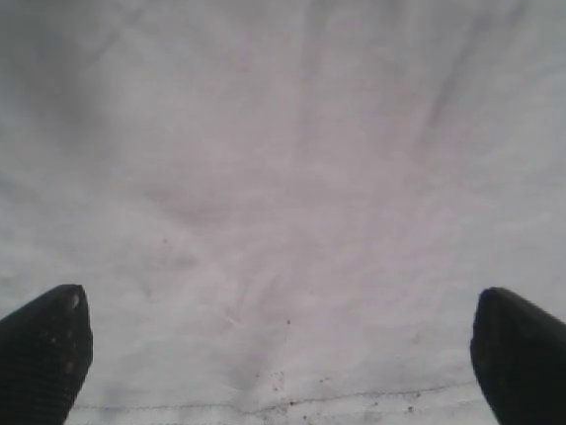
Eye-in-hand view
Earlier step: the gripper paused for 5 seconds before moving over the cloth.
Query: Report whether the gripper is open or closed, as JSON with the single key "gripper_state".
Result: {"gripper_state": "open"}
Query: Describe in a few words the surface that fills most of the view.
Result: Pale, slightly wrinkled fabric
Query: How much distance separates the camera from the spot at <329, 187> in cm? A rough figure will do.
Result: Around 15 cm
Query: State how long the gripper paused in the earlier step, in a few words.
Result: 5 seconds
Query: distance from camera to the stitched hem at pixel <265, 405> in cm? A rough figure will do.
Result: Around 18 cm
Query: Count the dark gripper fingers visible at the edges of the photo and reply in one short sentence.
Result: There are two dark gripper fingers.
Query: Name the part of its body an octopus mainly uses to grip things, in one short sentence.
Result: An octopus mainly grips things with the suckers on its arms.
